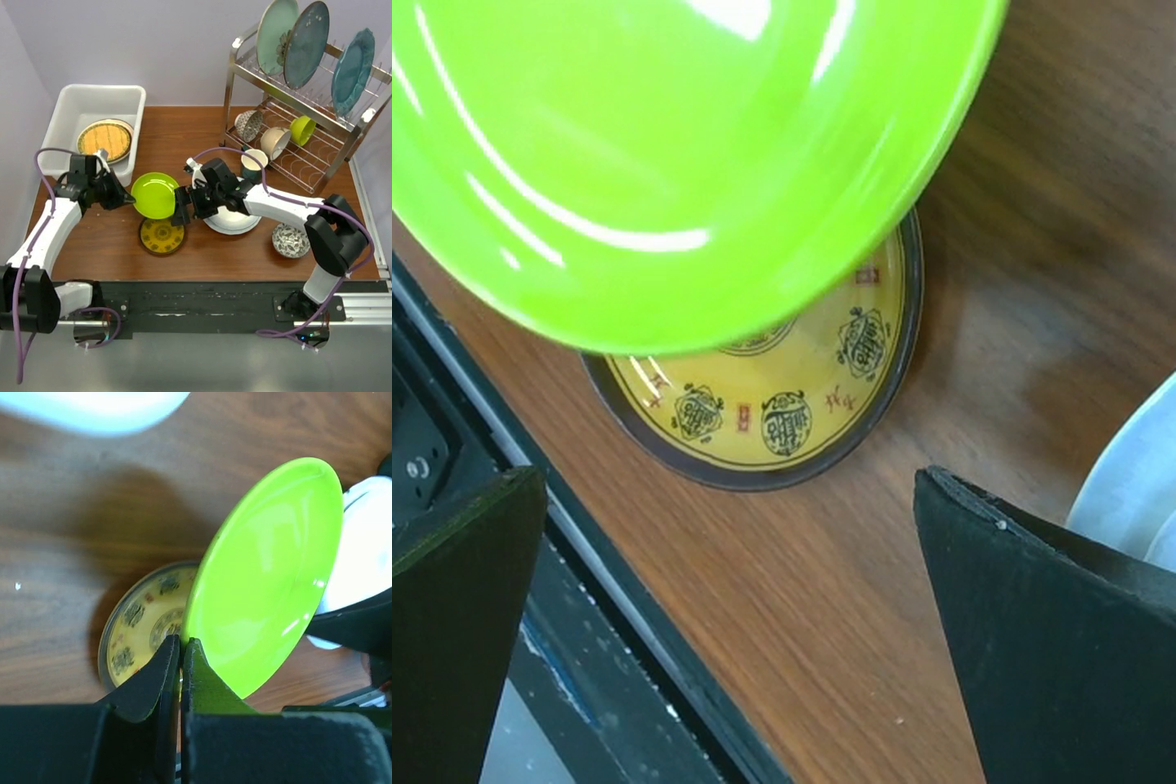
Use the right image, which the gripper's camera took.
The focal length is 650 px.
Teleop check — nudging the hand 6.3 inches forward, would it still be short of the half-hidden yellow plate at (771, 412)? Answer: no
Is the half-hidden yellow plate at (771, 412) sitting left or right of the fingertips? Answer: right
